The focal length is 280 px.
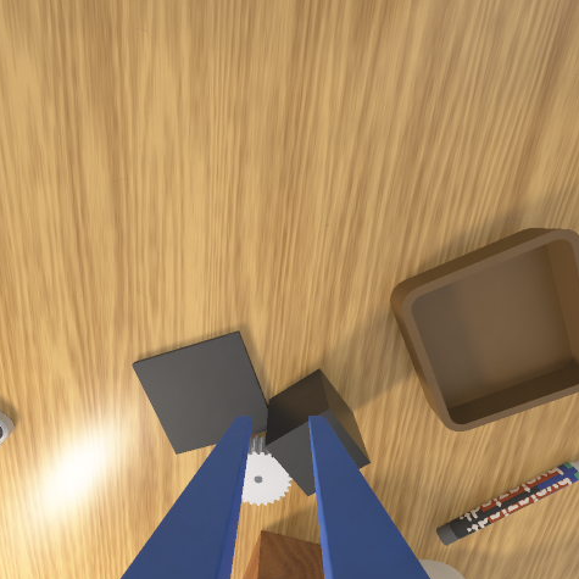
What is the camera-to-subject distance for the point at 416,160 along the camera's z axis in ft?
0.565

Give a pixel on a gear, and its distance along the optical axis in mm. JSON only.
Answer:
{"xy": [263, 475], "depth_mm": 206}

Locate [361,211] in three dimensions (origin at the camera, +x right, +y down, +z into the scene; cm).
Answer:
(4.5, -4.8, 17.9)

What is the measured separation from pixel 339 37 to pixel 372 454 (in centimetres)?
27.6

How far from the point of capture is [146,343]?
0.197 metres

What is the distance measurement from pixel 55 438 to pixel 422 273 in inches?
11.78

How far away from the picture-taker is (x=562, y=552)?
249mm

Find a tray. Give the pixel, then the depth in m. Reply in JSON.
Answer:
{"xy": [502, 328], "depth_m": 0.196}

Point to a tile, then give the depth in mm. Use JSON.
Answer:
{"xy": [202, 390], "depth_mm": 202}

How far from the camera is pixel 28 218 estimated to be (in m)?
0.176

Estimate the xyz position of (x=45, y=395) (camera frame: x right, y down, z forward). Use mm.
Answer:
(-183, 80, 206)

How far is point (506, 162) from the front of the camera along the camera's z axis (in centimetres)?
17.4

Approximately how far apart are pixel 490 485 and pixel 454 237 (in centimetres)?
20.3

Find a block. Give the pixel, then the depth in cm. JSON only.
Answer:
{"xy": [295, 427], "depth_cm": 16.4}

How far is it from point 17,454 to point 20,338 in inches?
4.06

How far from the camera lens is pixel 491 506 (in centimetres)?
22.8

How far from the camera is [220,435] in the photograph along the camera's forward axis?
21.2cm

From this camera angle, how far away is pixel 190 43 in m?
0.156

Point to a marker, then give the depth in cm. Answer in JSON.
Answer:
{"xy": [513, 500], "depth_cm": 22.4}
